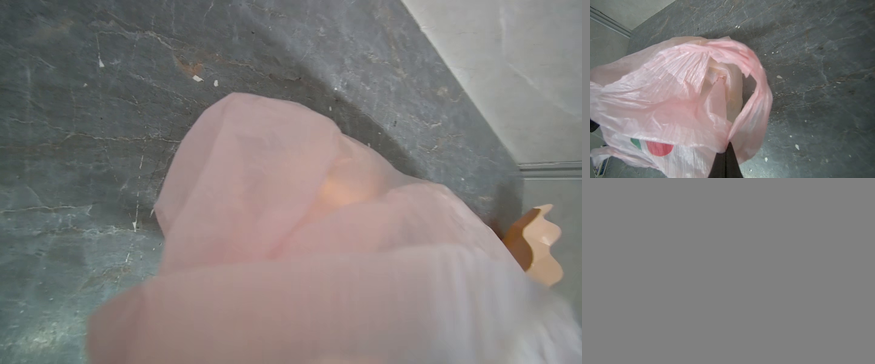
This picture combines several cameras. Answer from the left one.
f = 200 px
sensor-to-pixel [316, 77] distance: 223 mm
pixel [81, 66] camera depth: 131 mm
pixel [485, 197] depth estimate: 445 mm
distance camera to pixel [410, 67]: 314 mm
